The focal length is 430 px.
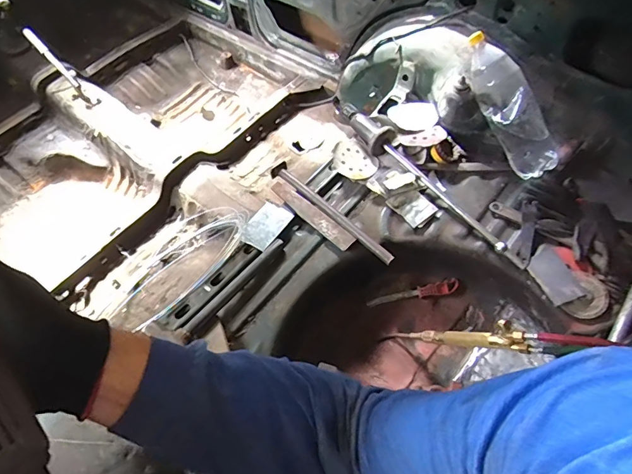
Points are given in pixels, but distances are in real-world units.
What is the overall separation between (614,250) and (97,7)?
2.116 m

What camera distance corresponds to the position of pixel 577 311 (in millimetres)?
821

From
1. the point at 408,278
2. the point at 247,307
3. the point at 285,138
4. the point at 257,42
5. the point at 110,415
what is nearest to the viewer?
the point at 110,415

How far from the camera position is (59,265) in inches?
50.98

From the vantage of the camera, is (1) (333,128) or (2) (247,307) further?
(1) (333,128)

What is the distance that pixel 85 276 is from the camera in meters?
1.290

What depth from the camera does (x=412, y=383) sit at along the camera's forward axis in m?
0.894

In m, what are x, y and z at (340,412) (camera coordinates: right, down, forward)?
(0.020, 0.143, 0.348)

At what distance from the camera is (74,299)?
125.9cm

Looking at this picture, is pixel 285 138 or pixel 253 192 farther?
pixel 285 138

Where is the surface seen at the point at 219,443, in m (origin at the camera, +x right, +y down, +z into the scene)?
(-0.073, 0.156, 0.322)

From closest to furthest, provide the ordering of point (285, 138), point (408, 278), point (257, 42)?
1. point (408, 278)
2. point (285, 138)
3. point (257, 42)

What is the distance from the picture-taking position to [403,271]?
101.1 centimetres

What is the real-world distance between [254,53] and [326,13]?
1.517 ft

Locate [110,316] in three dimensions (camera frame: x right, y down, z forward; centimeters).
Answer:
(-58.1, 22.4, 121.5)

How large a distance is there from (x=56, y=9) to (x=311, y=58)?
3.540 feet

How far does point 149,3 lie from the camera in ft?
6.444

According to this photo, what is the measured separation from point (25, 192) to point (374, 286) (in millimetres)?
1346

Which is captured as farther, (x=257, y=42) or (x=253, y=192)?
(x=257, y=42)

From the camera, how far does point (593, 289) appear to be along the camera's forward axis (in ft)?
2.743

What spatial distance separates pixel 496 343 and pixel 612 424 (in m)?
0.572

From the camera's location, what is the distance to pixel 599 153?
0.951m

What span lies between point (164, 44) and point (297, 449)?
1.979 m
